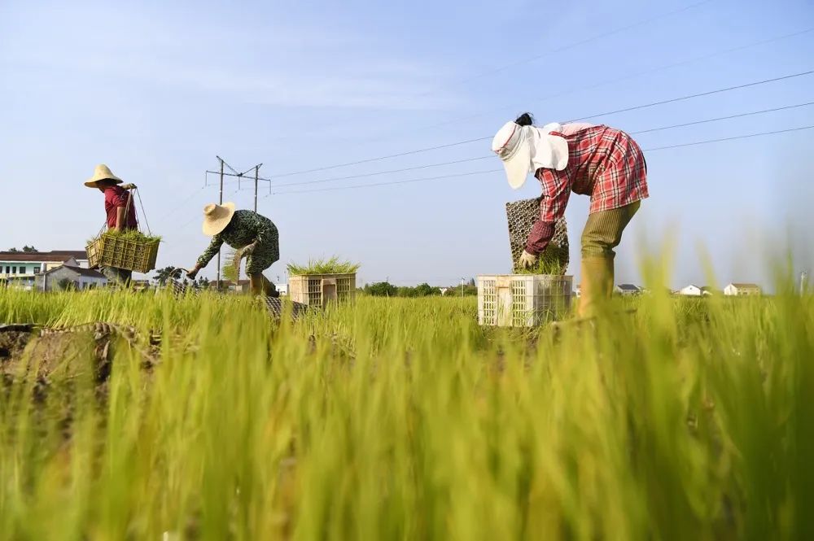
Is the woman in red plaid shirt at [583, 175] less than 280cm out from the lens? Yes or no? no
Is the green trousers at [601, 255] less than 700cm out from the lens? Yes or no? yes
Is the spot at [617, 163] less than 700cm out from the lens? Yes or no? yes
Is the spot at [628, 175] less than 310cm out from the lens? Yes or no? no
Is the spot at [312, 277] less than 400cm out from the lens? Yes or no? no
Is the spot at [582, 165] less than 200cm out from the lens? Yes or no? no
